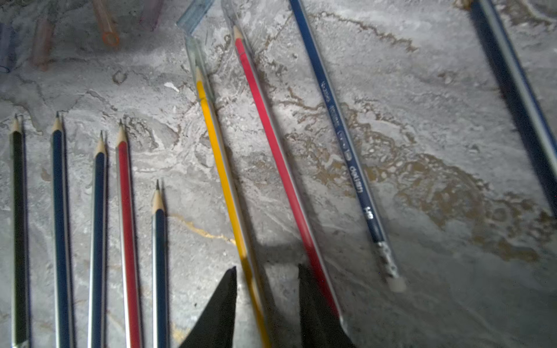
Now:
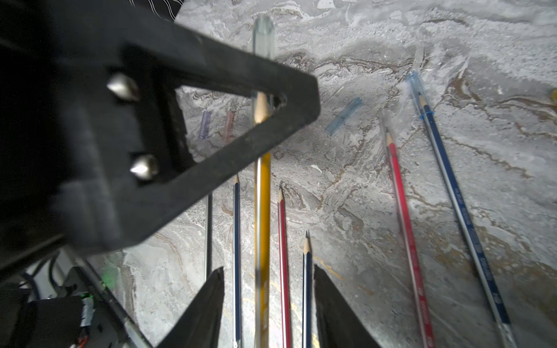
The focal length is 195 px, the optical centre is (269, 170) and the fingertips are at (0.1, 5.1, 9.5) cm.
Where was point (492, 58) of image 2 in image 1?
out of view
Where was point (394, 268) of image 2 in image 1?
[269, 203]
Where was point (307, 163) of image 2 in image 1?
[158, 83]
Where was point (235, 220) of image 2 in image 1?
[57, 188]
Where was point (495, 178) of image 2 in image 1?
[380, 58]
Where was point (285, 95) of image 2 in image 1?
out of view
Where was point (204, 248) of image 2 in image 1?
[13, 241]
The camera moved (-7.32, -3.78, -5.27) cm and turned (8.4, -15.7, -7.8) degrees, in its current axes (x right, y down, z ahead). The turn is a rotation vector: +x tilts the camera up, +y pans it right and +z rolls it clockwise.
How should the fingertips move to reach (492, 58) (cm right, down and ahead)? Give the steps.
Same point in image 1: out of view, so can't triangulate
Depth ≈ 17.2 cm
Right of the camera ≈ 19.7 cm
Down from the camera ≈ -9.2 cm
From the fingertips = (right, down, depth) - fingertips = (19.7, -9.2, 17.2) - (0.1, 5.1, 9.5) = (19.6, -14.3, 7.7) cm
Between the fingers? no
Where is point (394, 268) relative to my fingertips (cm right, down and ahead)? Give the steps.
Same point in image 1: (269, 203)
Lens distortion: small
With the camera's turn undone = (269, 203) rotated by (-8.4, 15.7, 7.8) degrees = (318, 239)
Shift in x = 318 - 394 = -76 px
Pixels from centre = 318 - 269 = 49 px
Depth = (focal length × move right - pixels from centre × move ahead) / shift = (195 × (-7.32) - 49 × (-5.27)) / (-76) = (-1427.4 - (-258.23)) / (-76) = -1169.17 / (-76) = 15.4 cm
Right of the camera ≈ 9.9 cm
Down from the camera ≈ 7.2 cm
From the fingertips = (right, down, depth) - fingertips = (9.9, 7.2, 15.4) - (0.1, 5.1, 9.5) = (9.8, 2.1, 5.9) cm
Between the fingers? no
